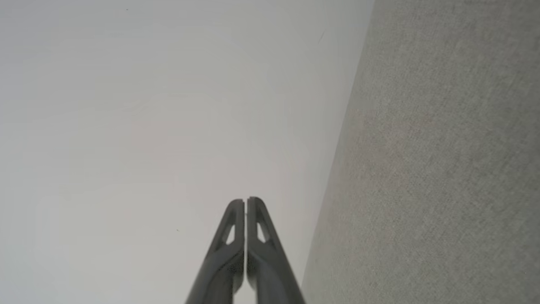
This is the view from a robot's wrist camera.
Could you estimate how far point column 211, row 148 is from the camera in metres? 0.61
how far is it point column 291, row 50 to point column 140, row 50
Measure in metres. 0.29
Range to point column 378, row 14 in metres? 0.32
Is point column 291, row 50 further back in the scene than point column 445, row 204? yep
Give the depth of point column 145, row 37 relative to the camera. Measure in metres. 0.50
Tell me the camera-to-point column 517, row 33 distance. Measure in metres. 0.16
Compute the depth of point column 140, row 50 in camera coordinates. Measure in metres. 0.50
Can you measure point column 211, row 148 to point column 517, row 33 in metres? 0.53
